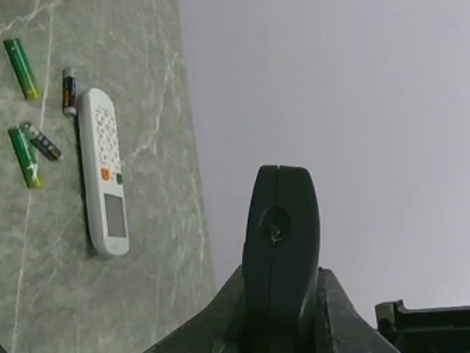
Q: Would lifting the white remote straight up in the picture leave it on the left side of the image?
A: yes
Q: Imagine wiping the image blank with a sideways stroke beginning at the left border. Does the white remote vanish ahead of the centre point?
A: yes
